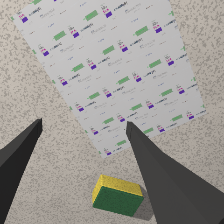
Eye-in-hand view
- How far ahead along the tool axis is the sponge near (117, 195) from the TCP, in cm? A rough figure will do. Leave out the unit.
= 13
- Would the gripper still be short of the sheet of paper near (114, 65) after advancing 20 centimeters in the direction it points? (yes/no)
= no
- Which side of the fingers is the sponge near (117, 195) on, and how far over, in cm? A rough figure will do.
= 6 right
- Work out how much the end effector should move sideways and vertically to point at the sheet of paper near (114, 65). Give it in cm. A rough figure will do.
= 5 right, then 4 up
